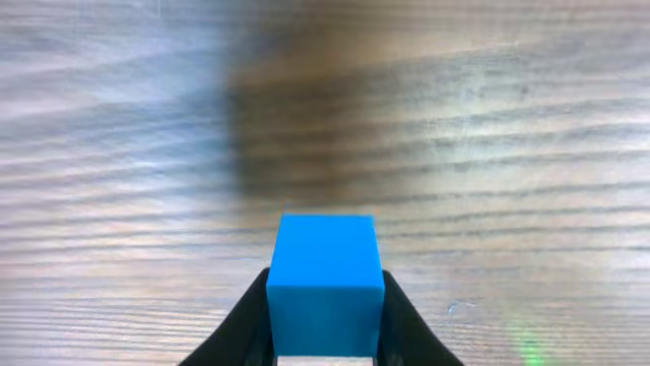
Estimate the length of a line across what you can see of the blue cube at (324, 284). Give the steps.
Actual size ≈ 2.4 cm
Endpoints: (266, 284), (383, 286)
Size in pixels = √((383 - 266)² + (286 - 284)²) = 117 px
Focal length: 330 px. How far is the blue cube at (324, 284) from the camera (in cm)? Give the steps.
Depth = focal length · actual size / size in pixels = 330 · 2.4 / 117 = 6.8 cm
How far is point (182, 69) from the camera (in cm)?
8.8
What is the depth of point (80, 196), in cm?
10.9
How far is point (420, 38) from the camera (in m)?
0.083
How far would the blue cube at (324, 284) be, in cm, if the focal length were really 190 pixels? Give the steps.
Depth = focal length · actual size / size in pixels = 190 · 2.4 / 117 = 3.9 cm
